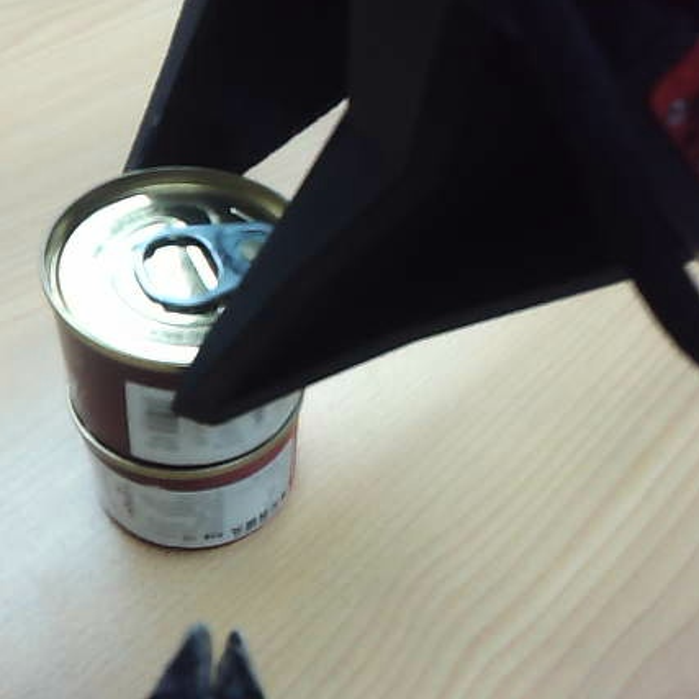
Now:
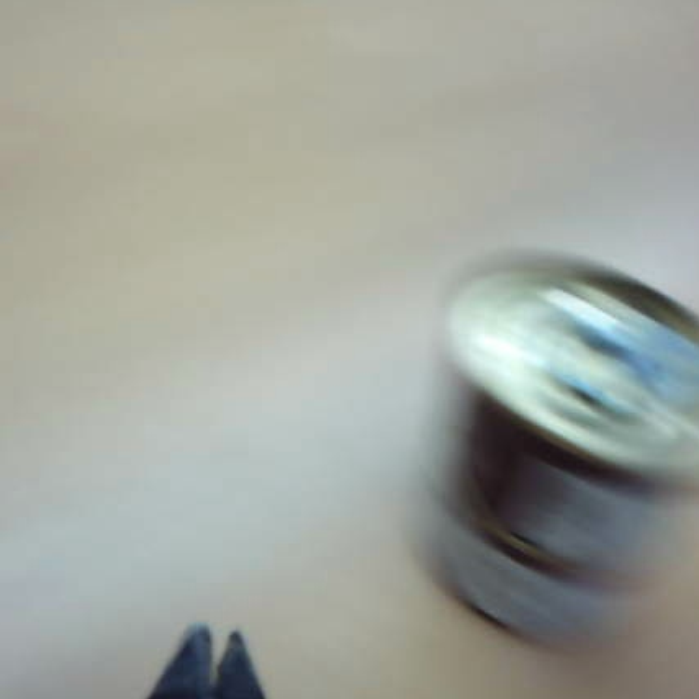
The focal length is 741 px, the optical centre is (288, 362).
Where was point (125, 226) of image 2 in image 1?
out of view
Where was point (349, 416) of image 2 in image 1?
[49, 361]
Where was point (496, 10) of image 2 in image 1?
out of view
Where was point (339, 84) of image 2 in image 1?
[40, 11]
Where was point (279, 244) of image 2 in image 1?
out of view
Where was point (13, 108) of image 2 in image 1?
out of view
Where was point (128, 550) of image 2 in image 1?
out of view
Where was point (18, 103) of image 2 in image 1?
out of view
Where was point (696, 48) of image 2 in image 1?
out of view
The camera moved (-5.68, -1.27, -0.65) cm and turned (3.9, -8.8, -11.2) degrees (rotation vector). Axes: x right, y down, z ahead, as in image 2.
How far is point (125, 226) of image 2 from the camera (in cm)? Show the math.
Match in image 1: out of view, so can't triangulate
Depth ~ 29.8 cm
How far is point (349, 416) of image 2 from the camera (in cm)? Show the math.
Match in image 1: (49, 361)
Lens distortion: small
Without the rotation = (49, 361) rotated by (-3.9, 8.8, 11.2) degrees = (169, 376)
Disparity in x = 169 - 349 = -180 px
Pixels from centre = 169 - 288 = -119 px
Depth = (focal length * move right - pixels from centre * move ahead) / disparity = (741 * (-5.68) - (-119) * (-0.65)) / (-180) = (-4208.88 - 77.35) / (-180) = -4286.23 / (-180) = 23.8 cm
